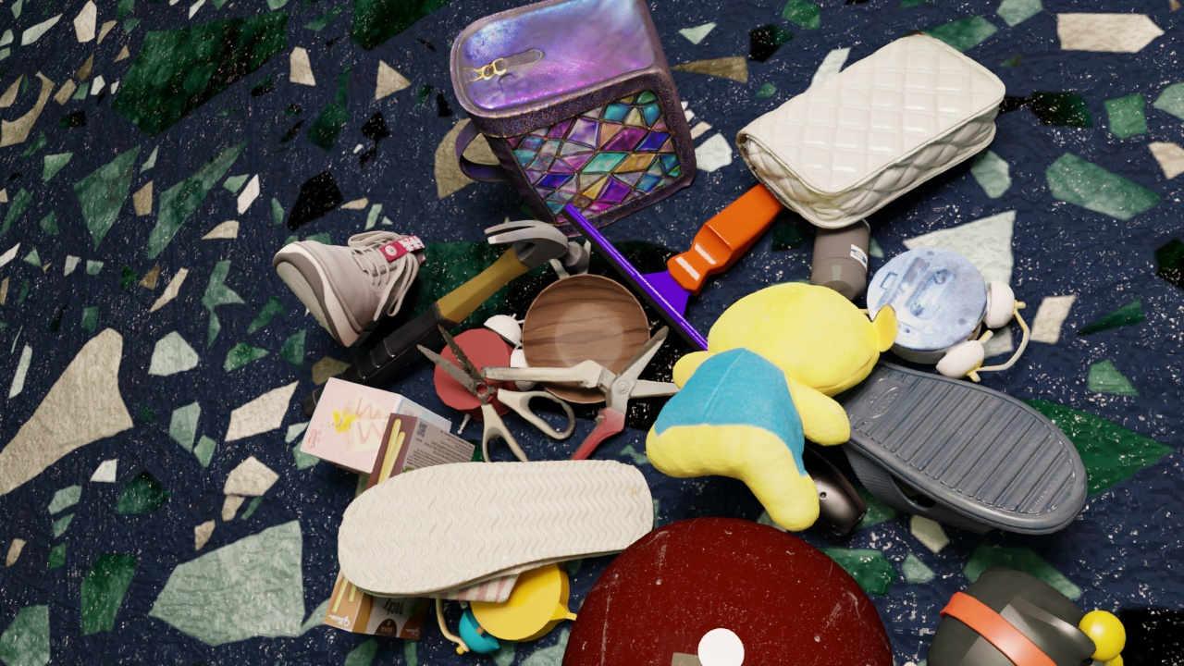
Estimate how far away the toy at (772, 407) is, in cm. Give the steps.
Opposite edges: (886, 307), (787, 531)
Physical span across the view ~ 18.3 cm
Span in the image = sqrt((886 - 787)**2 + (531 - 307)**2) = 245 px
Focal length ~ 850 px
Depth = focal length * physical span / span in the image = 850 * 18.3 / 245 = 63.5 cm
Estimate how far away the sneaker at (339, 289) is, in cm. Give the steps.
Opposite edges: (272, 261), (423, 261)
Physical span across the view ~ 14.8 cm
Span in the image = 423 - 272 = 151 px
Depth = focal length * physical span / span in the image = 850 * 14.8 / 151 = 83.3 cm
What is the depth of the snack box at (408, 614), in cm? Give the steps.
Opposite edges: (434, 425), (370, 634)
Physical span across the view ~ 19.9 cm
Span in the image = sqrt((434 - 370)**2 + (634 - 425)**2) = 219 px
Depth = focal length * physical span / span in the image = 850 * 19.9 / 219 = 77.2 cm
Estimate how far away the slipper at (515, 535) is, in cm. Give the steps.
Opposite edges: (337, 555), (646, 479)
Physical span across the view ~ 27.1 cm
Span in the image = sqrt((646 - 337)**2 + (555 - 479)**2) = 318 px
Depth = focal length * physical span / span in the image = 850 * 27.1 / 318 = 72.4 cm
